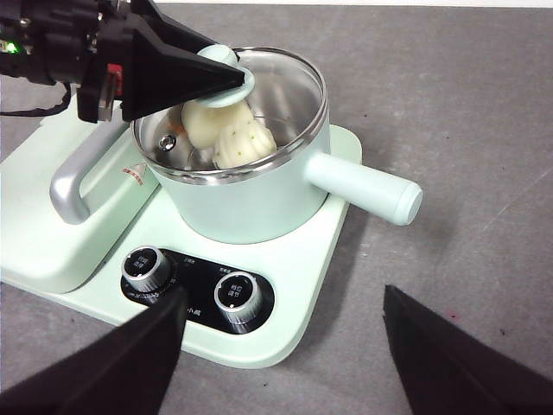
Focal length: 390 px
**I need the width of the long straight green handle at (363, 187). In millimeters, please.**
30 mm

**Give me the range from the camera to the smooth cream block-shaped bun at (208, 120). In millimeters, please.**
347 mm

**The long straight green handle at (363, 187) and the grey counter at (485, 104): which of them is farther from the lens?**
The grey counter

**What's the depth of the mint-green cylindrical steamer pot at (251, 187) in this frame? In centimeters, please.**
28.3 cm

